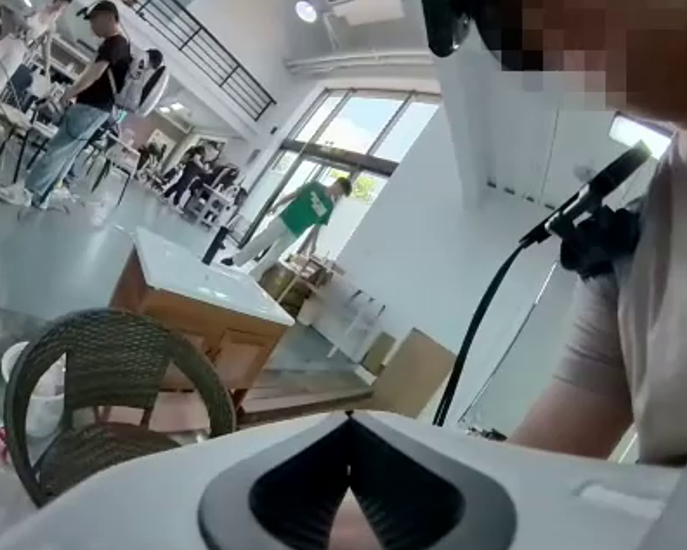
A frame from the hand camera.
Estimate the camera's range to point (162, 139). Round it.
17 ft
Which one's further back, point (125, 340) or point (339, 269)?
point (339, 269)
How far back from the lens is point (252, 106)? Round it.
20 ft
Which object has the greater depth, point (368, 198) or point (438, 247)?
point (368, 198)
